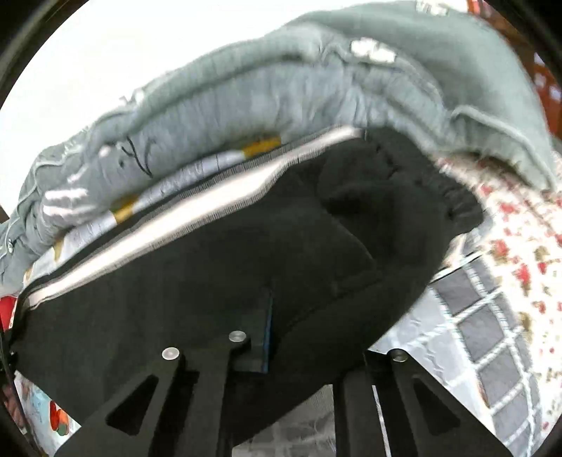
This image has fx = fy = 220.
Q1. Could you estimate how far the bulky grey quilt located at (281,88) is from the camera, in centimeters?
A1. 21.4 centimeters

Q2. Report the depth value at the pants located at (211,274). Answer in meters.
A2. 0.150 meters

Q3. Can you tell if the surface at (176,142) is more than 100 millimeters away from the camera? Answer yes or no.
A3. yes

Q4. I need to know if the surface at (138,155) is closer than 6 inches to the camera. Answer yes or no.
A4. no

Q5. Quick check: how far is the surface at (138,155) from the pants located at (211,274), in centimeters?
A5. 21.5 centimeters

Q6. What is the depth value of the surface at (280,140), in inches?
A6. 10.8 inches

